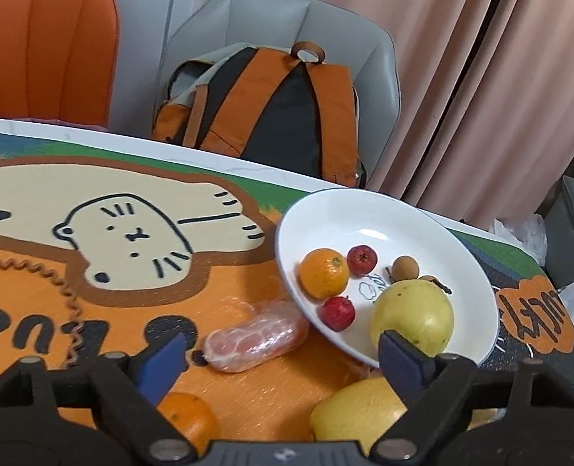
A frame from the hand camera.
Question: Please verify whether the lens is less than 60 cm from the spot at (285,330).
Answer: yes

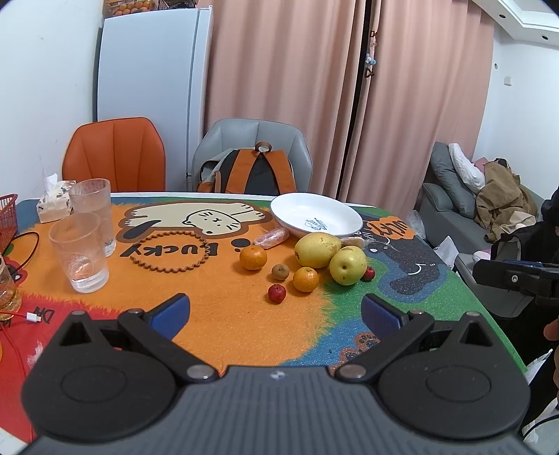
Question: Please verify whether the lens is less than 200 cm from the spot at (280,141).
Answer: yes

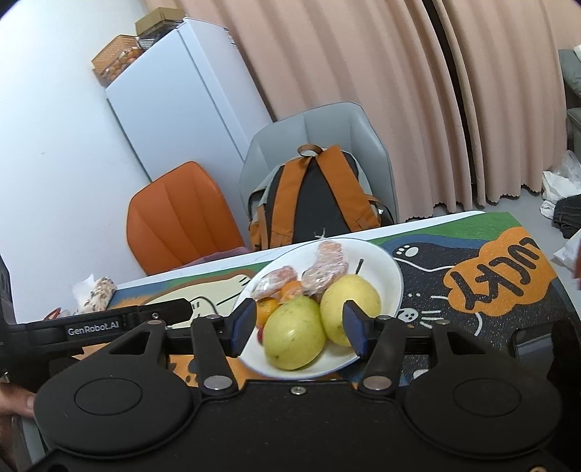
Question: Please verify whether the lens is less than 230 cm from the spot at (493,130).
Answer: yes

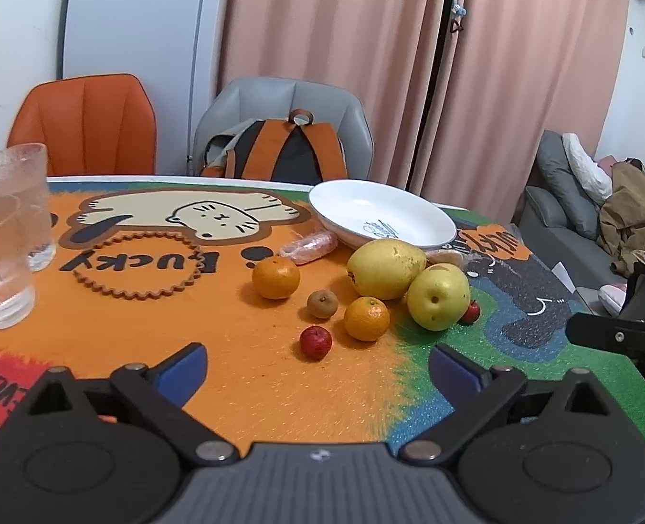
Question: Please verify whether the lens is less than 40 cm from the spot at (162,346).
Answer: yes

